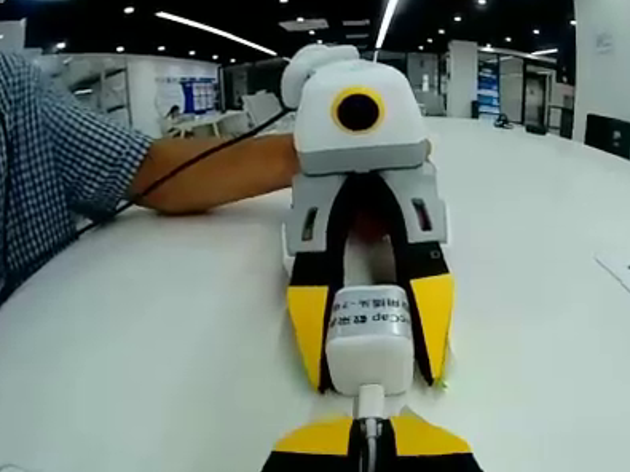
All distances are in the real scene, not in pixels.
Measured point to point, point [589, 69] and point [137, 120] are 6.6 metres apart.
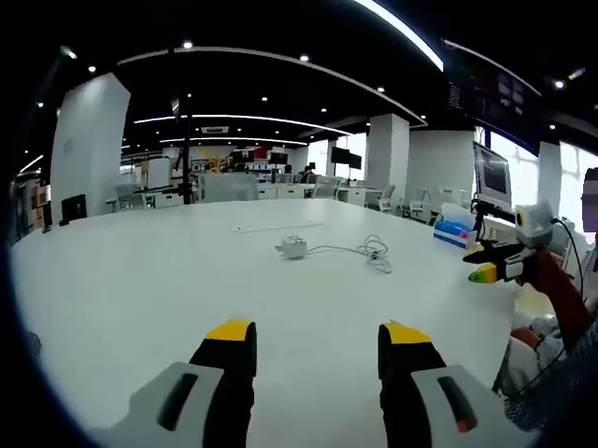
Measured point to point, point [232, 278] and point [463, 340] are 0.3 metres apart.
